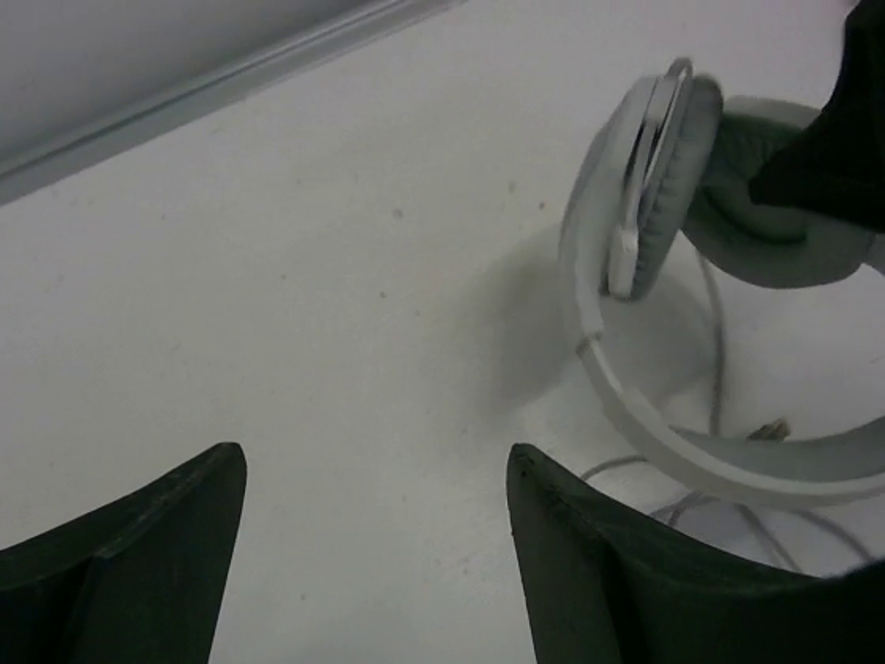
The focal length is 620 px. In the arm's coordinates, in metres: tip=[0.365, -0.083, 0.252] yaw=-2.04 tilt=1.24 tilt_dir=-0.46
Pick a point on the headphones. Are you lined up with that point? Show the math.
Headphones: at (645, 207)
Spot straight below the gripper: (400, 555)
Error right in the image ≈ 0.115 m
Error up in the image ≈ 0.136 m
Image right, in the arm's axes = (cos(yaw), sin(yaw)) = (cos(-2.04), sin(-2.04)) = (-0.452, -0.892)
Image up, in the arm's axes = (-sin(yaw), cos(yaw)) = (0.892, -0.452)
Move = error right × image right + error up × image up = 0.115 × (-0.452, -0.892) + 0.136 × (0.892, -0.452) = (0.069, -0.164) m
New position = tip + move = (0.365, -0.083) + (0.069, -0.164) = (0.434, -0.247) m
Length of the move = √(0.069² + (-0.164)²) = 0.178 m
Lined up (within 0.02 m)? 0.178 ≥ 0.02, so no
